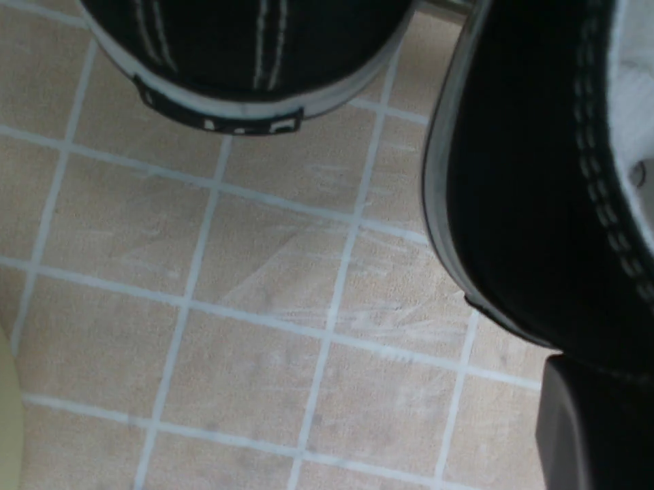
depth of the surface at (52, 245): 20 cm
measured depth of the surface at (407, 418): 21 cm
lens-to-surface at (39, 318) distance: 20 cm
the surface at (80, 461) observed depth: 20 cm
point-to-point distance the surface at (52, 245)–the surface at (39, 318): 2 cm
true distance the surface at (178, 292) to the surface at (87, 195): 4 cm
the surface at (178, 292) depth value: 20 cm
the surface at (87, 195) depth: 20 cm
